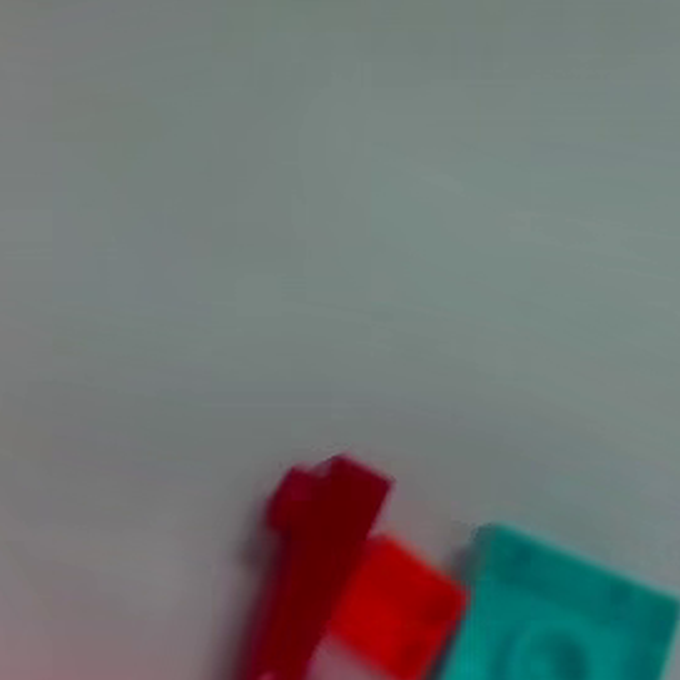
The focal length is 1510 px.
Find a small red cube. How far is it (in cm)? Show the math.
Location: (397, 616)
Edge pixels: (361, 658), (426, 564)
Size in pixels = sqrt((426 - 361)^2 + (658 - 564)^2) = 114 px
True size: about 1.6 cm
Depth = focal length * true size / size in pixels = 1510 * 1.6 / 114 = 21.2 cm
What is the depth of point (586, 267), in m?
0.25
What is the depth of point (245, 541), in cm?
22.5
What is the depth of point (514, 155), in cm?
24.8
